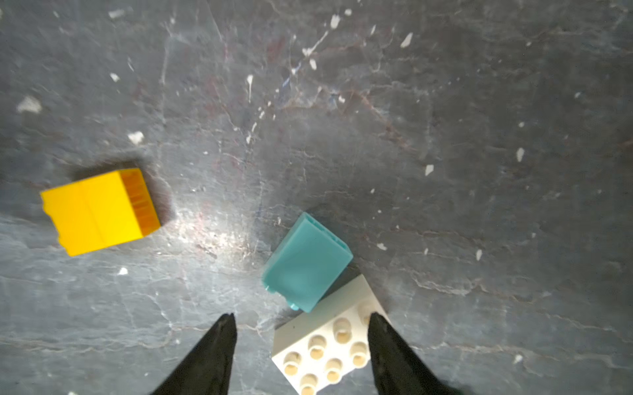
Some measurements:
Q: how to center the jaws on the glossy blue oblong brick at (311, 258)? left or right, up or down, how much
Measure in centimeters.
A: Centering the claw on the glossy blue oblong brick at (311, 258) means moving it 0.2 cm right and 1.2 cm up.
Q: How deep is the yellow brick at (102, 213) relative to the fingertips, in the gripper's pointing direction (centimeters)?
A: Ignoring sideways offset, the yellow brick at (102, 213) is ahead of the fingertips along the gripper's pointing direction by 2.8 cm.
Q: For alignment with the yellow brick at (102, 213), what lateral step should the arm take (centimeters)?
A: To line the gripper up with the yellow brick at (102, 213), it needs to move 9.7 cm left.
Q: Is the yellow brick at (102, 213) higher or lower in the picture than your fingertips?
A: The yellow brick at (102, 213) is higher in the picture.
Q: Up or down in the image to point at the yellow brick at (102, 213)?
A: For the fingers to point right at the yellow brick at (102, 213), the wrist-cam view says move up.
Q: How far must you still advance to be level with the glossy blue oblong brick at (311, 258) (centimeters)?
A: In the gripper's forward direction, the gap from the tips to the glossy blue oblong brick at (311, 258) measures 2.5 cm.
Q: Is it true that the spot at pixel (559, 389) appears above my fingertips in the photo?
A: No.
